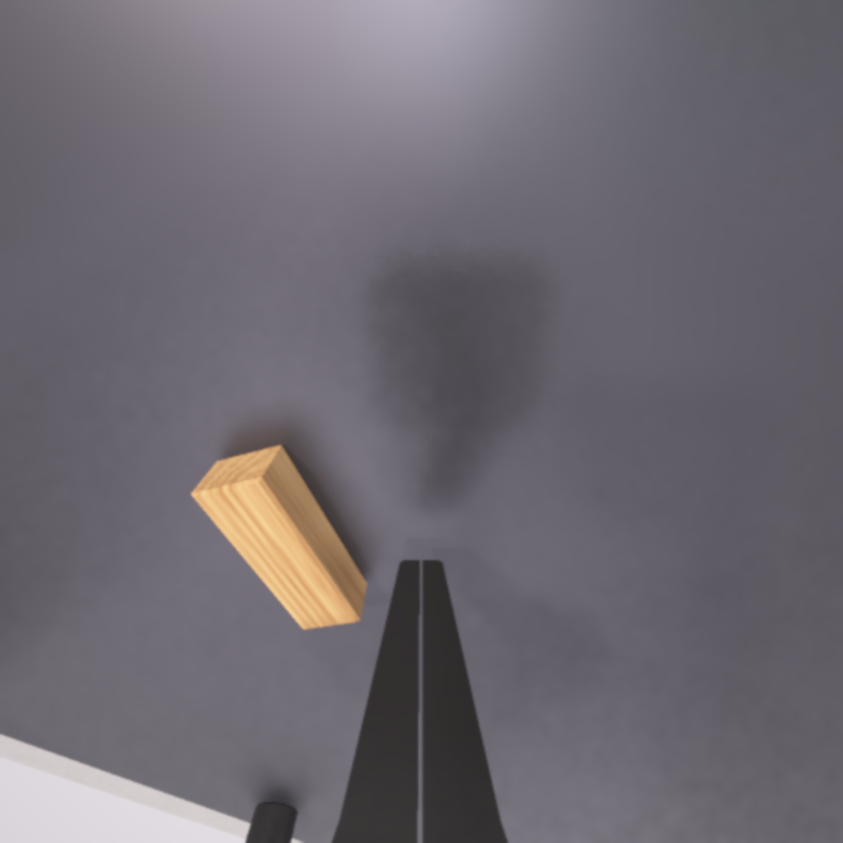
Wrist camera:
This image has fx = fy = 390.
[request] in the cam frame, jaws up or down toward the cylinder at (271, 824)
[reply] Down.
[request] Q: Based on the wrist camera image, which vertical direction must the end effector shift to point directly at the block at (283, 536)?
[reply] Up.
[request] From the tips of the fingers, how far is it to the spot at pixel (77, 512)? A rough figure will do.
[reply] 125mm.
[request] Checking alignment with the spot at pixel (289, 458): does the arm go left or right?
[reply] Left.
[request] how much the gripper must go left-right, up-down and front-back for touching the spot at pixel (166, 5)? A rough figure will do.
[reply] 45mm left / 130mm up / 10mm forward.
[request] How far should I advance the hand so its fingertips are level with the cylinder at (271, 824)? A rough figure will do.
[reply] 28mm.
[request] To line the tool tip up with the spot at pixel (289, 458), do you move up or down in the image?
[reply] Up.
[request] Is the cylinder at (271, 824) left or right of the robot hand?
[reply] Left.
